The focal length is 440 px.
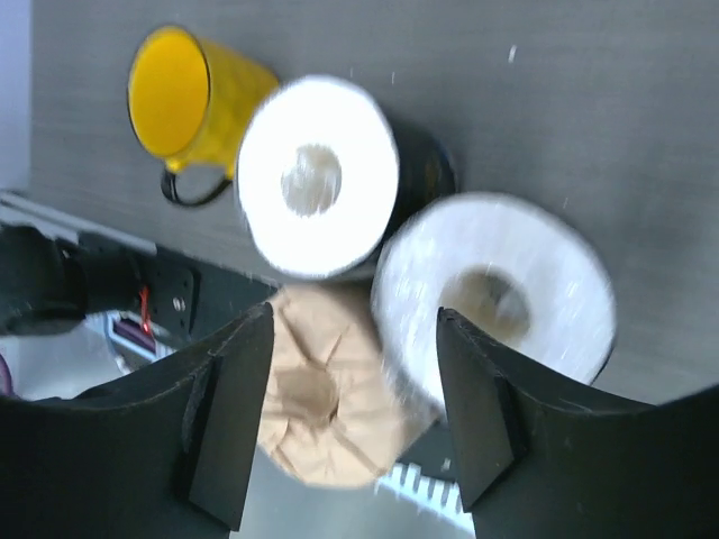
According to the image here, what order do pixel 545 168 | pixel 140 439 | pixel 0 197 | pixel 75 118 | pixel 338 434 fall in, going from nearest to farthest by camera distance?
pixel 140 439, pixel 338 434, pixel 545 168, pixel 75 118, pixel 0 197

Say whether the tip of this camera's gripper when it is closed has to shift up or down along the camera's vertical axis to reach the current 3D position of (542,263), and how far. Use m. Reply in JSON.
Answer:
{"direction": "up", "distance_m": 0.020}

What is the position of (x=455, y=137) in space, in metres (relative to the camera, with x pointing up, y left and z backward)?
(0.086, -0.062, -0.288)

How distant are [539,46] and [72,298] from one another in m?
0.401

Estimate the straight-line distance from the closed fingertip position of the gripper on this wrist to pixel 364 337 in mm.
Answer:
59

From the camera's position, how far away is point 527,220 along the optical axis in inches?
6.74

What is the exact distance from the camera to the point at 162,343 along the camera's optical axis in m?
0.452

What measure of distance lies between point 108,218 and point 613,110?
1.583ft

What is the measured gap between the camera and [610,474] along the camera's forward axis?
0.052 meters

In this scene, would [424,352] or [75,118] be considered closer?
[424,352]

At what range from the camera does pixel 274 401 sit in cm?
23.5

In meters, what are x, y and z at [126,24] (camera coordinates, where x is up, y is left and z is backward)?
(0.244, 0.234, -0.434)

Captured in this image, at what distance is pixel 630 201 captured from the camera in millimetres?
244

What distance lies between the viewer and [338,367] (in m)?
0.213

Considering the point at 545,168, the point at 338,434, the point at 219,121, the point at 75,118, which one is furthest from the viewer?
the point at 75,118

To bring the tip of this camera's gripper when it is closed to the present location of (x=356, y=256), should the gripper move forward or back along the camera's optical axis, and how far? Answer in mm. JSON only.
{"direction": "forward", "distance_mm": 65}

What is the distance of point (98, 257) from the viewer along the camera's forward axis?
0.419 meters

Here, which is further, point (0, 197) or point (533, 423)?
point (0, 197)

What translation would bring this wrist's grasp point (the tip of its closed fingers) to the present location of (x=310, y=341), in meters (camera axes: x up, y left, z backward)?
(-0.018, 0.022, -0.069)

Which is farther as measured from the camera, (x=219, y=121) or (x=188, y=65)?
(x=188, y=65)

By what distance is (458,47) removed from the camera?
282mm

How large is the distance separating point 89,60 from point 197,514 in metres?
0.541

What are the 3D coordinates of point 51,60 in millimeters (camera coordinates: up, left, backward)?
(242, 360, -505)

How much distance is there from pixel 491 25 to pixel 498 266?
18.0 cm

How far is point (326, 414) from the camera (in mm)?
223

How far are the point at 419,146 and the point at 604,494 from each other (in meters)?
0.200

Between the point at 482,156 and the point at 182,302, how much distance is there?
1.000 feet
